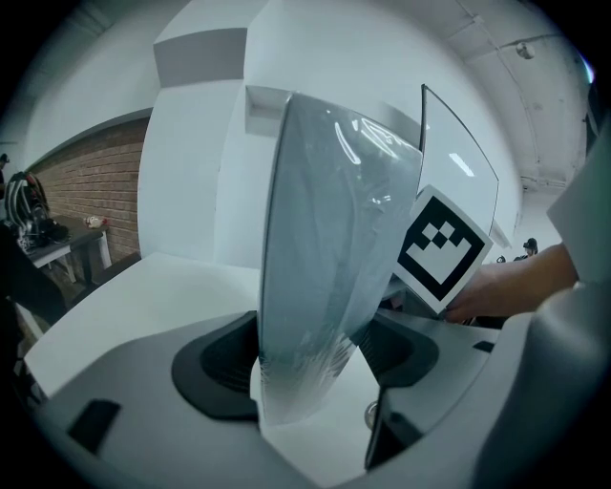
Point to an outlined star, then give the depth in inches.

There isn't an outlined star in this view.

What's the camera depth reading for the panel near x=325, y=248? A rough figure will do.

Somewhere near 2 inches.

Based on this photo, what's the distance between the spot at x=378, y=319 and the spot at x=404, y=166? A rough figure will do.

I get 3 inches.

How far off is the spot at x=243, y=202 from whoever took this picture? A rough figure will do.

Estimated at 25 inches.

